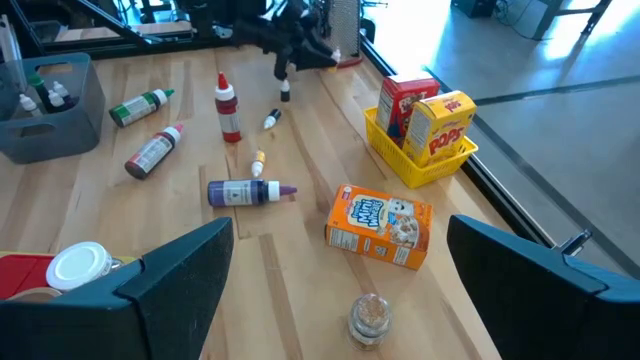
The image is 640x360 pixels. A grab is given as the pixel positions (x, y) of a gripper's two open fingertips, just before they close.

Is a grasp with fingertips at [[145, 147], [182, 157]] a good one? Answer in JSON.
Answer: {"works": true}

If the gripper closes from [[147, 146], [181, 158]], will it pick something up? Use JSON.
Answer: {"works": true}

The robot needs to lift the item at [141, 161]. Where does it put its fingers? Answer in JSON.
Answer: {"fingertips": [[116, 174], [174, 166]]}

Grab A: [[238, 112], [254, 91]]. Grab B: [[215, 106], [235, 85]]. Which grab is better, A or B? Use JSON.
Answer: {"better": "B", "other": "misses"}

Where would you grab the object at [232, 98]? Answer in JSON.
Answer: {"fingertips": [[209, 98], [240, 93]]}

